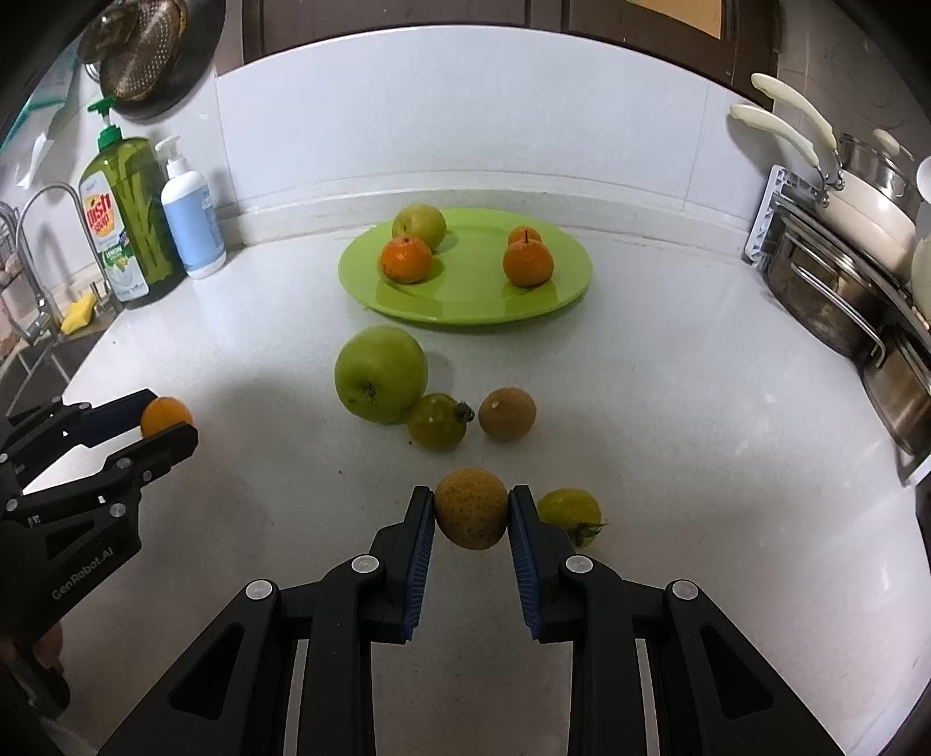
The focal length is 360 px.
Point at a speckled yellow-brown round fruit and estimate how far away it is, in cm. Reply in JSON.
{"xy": [470, 502], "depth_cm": 11.1}
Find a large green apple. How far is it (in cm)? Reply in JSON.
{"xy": [379, 374], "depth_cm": 16.7}
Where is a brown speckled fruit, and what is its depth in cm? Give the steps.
Position in the image: (509, 410)
Edge pixels: (478, 414), (536, 414)
Size in pixels = 536 - 478 = 58 px
True size: about 2.9 cm
Depth = focal length * true size / size in pixels = 360 * 2.9 / 58 = 18.0 cm
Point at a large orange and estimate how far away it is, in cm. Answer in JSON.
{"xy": [405, 258], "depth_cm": 26.3}
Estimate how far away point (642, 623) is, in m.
0.06
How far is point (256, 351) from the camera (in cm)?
23.8
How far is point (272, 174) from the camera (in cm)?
32.8
